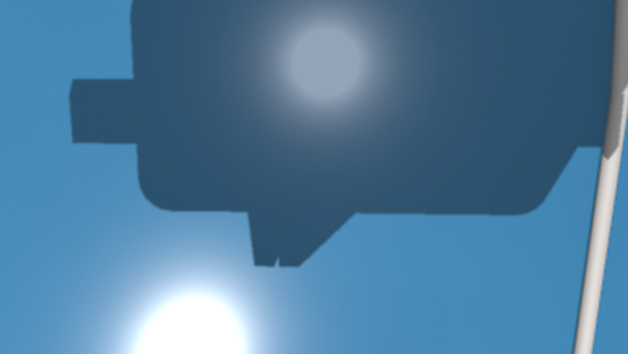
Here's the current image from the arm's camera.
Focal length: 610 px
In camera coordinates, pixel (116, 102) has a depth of 12.4 cm.
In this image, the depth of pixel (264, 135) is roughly 12.7 cm.
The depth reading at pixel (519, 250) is 13.4 cm.
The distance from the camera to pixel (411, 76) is 12.4 cm.
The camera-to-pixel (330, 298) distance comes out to 13.6 cm.
